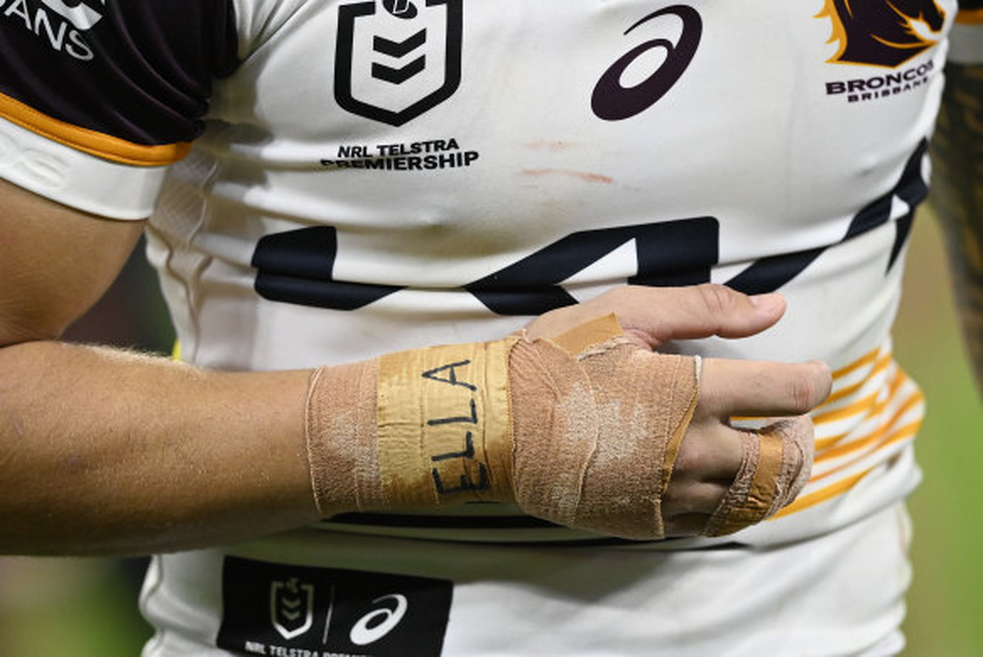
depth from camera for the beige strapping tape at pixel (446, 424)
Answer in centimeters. 89.4 cm
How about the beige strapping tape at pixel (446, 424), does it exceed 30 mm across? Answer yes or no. Yes
